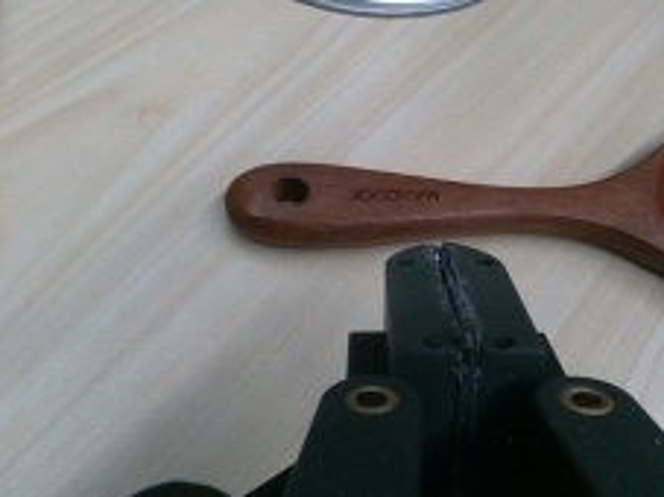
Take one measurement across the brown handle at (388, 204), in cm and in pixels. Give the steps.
True size ~ 9.6 cm
Opposite edges: (229, 204), (566, 204)
Apparent size = 566 - 229 = 337 px
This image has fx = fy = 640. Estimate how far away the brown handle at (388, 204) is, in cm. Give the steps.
Depth = focal length * true size / apparent size = 640 * 9.6 / 337 = 18.2 cm
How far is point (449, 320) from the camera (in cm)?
8.7
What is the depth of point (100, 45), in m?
0.20
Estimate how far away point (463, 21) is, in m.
0.23
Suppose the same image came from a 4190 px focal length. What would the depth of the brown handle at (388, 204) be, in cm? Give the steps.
Depth = focal length * true size / apparent size = 4190 * 9.6 / 337 = 119.4 cm
